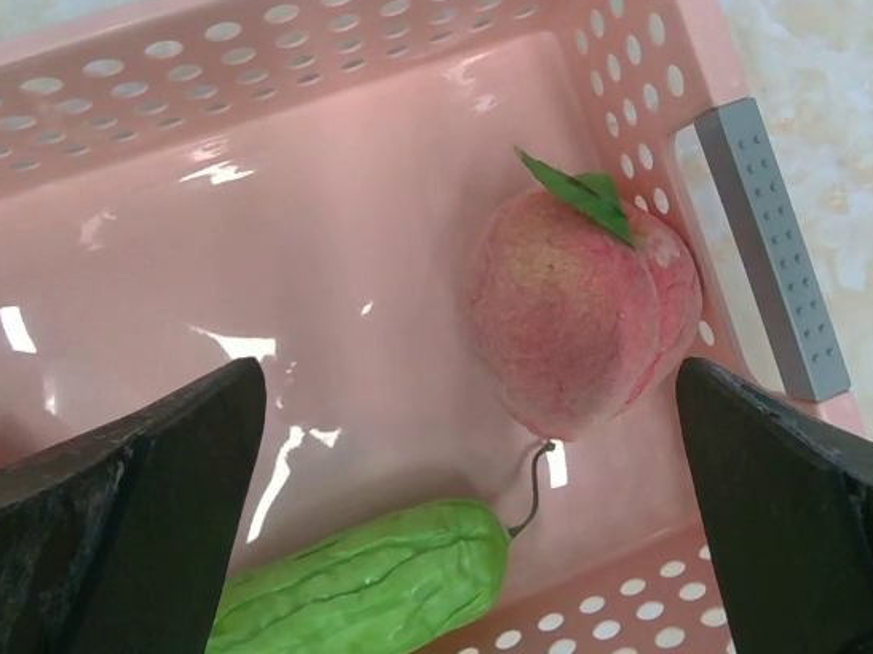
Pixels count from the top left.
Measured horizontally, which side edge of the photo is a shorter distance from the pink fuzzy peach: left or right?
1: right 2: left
1: right
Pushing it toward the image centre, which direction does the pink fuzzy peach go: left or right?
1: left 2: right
1: left
